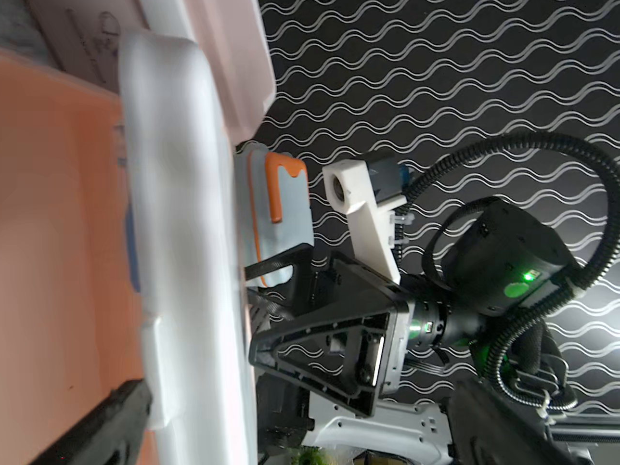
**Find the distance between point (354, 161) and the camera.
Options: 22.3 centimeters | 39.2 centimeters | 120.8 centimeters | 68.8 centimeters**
22.3 centimeters

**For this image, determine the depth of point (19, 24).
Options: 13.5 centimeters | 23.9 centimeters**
23.9 centimeters

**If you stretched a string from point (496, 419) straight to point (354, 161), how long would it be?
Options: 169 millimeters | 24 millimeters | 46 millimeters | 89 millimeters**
169 millimeters

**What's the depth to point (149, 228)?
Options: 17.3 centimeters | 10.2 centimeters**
10.2 centimeters

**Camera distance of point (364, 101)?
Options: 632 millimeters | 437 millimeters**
632 millimeters

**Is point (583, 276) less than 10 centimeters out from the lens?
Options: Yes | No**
No

